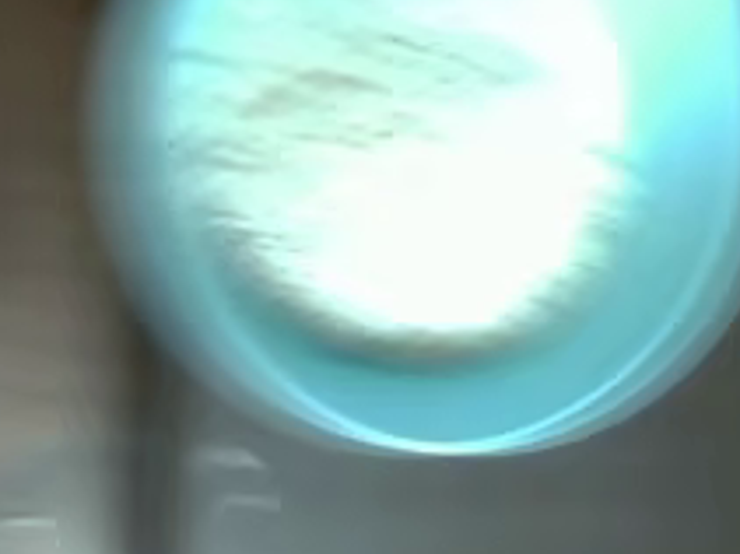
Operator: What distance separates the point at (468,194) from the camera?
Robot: The point at (468,194) sits about 238 millimeters away.
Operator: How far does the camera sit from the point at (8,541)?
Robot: About 244 millimeters from the camera.
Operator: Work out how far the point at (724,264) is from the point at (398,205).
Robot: Close to 67 millimeters.
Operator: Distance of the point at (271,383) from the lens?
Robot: Roughly 209 millimeters from the viewpoint.
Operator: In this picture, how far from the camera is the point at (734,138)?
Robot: I'd estimate 219 millimeters.
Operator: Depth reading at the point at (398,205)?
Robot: 235 millimeters from the camera.
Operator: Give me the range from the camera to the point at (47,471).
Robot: 244 millimeters.
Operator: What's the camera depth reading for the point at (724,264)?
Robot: I'd say 220 millimeters.
